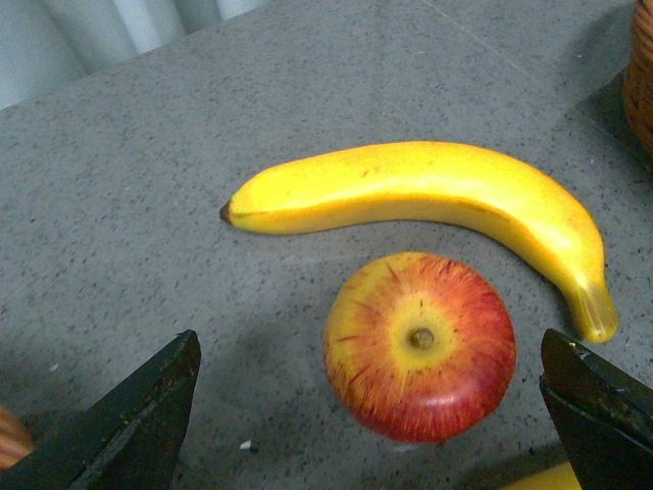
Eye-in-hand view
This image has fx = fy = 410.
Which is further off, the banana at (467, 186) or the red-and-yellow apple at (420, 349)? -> banana
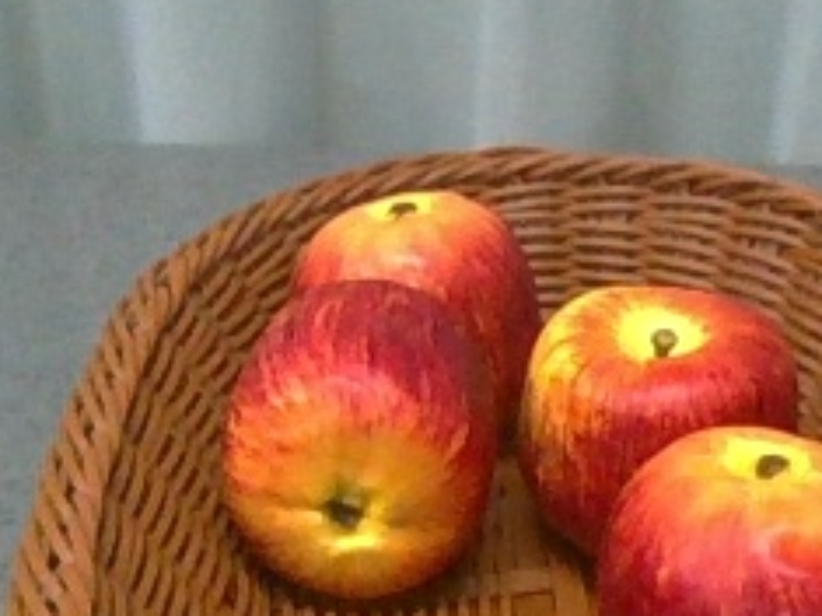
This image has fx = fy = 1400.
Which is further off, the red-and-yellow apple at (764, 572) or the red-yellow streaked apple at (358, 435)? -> red-yellow streaked apple
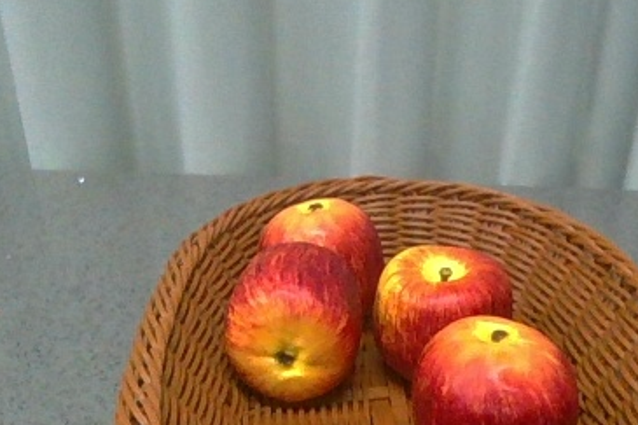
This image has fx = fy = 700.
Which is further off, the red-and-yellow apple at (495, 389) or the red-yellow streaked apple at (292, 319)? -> red-yellow streaked apple
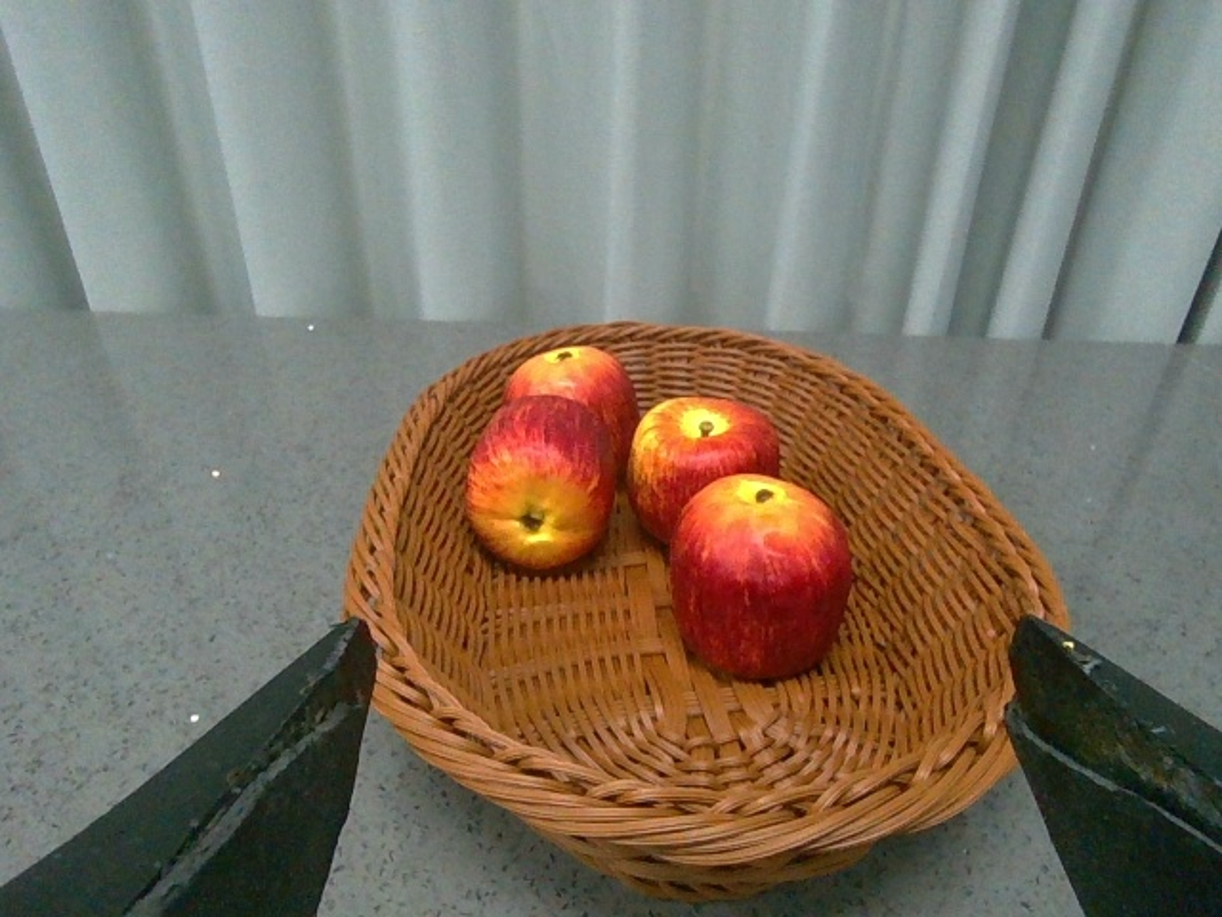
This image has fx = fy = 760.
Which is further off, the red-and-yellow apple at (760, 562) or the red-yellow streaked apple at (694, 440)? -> red-yellow streaked apple
